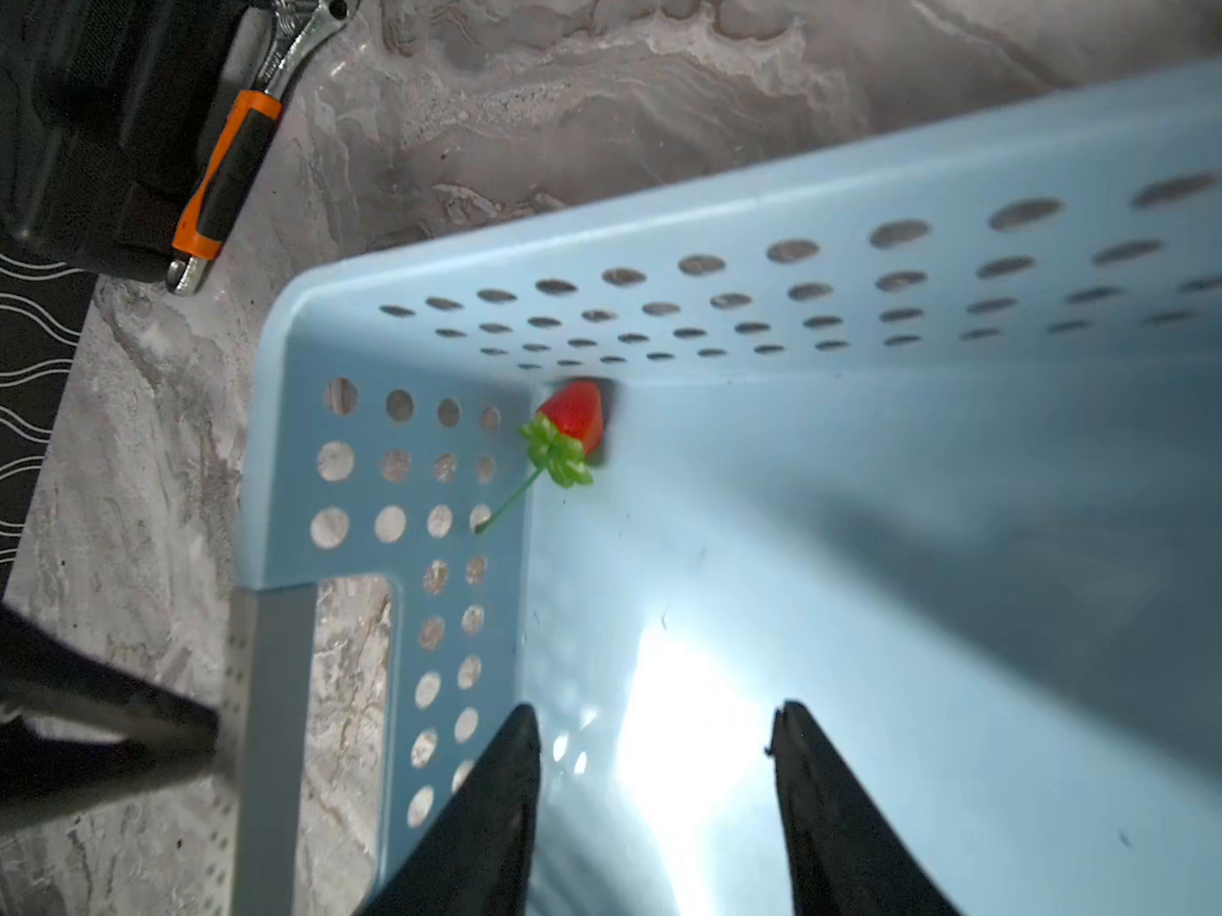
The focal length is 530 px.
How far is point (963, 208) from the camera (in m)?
0.071
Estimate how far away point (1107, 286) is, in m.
0.086
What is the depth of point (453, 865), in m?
0.062
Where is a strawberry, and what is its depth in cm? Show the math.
Location: (567, 425)
Edges: (527, 454), (591, 483)
Span in pixels = √((591 - 527)² + (483 - 454)²) = 70 px
Real span ≈ 2.2 cm
Depth = focal length · real span / span in pixels = 530 · 2.2 / 70 = 16.7 cm
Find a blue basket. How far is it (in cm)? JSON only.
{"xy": [1014, 488], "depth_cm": 12.2}
